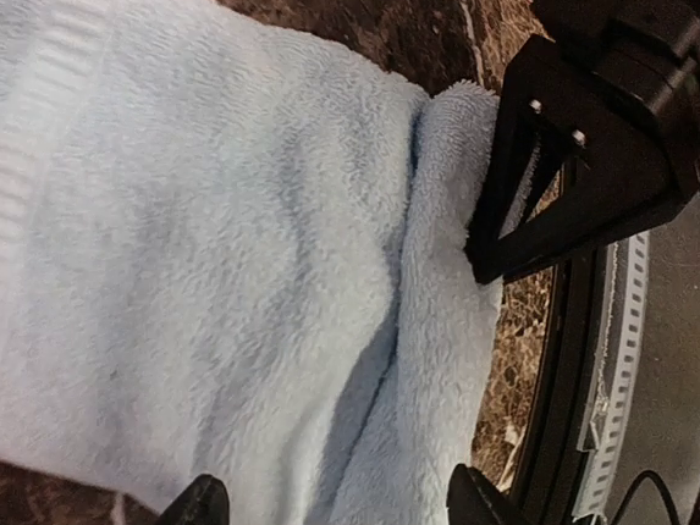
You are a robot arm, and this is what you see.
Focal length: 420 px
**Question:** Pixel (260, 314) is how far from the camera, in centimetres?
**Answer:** 12.3 centimetres

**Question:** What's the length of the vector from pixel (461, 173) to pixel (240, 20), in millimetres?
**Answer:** 96 millimetres

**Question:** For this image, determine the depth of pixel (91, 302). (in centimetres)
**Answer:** 10.0 centimetres

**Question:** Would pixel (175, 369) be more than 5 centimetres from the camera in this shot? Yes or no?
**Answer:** yes

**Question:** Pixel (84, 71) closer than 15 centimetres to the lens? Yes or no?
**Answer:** yes

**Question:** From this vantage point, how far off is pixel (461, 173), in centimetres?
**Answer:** 14.8 centimetres

